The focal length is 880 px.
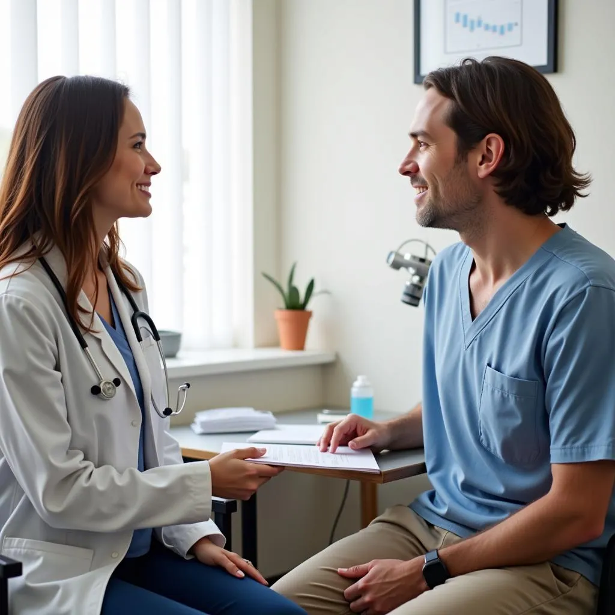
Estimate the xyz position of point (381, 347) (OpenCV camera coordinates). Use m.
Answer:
(0.25, 0.13, 2.92)

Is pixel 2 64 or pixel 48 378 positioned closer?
pixel 48 378

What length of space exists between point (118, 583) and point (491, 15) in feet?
6.29

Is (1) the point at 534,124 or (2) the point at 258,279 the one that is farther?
(2) the point at 258,279

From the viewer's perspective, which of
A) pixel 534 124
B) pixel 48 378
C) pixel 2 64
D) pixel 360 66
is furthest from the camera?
pixel 360 66

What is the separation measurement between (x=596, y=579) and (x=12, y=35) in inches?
78.5

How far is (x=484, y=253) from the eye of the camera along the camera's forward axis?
178cm

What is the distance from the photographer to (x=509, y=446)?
5.36 feet

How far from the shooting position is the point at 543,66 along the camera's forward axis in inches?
98.1

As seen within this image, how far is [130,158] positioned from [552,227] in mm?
837

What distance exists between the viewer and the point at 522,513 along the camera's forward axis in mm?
1539

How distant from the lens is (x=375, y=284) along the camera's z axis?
9.59ft

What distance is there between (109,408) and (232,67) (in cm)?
188

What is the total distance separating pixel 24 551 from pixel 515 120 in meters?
1.20

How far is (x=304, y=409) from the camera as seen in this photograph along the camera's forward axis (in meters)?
2.98

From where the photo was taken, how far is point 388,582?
5.35 ft

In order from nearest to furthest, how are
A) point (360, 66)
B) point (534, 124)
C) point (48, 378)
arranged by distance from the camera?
point (48, 378)
point (534, 124)
point (360, 66)

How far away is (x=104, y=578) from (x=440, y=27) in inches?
76.8

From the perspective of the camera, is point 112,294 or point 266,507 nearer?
point 112,294

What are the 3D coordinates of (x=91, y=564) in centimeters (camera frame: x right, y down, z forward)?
(-37, 44, 149)

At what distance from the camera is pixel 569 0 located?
2.46 m

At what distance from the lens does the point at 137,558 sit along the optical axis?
1.67m

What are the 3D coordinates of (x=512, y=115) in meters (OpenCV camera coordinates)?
(0.40, -0.38, 1.71)
